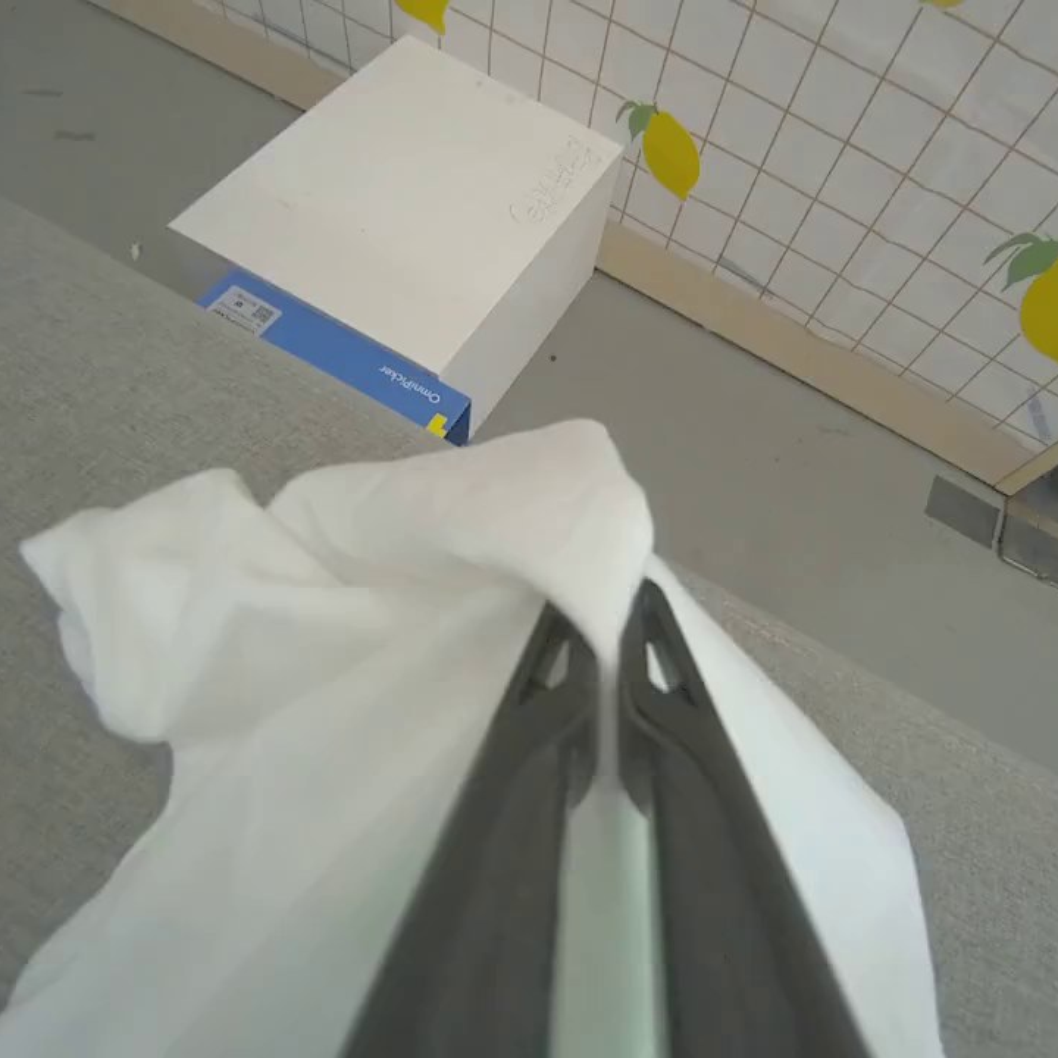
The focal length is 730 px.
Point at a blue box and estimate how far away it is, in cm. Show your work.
Position in the image: (244, 299)
Edges: (216, 284), (468, 422)
Apparent size = sqrt((468 - 216)^2 + (422 - 284)^2) = 287 px
Physical size: about 20.2 cm
Depth = focal length * physical size / apparent size = 730 * 20.2 / 287 = 51.4 cm
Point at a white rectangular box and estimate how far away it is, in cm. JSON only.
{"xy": [413, 210], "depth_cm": 55.3}
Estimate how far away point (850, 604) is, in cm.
63.7
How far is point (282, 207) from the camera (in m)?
0.53
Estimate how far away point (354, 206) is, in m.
0.55
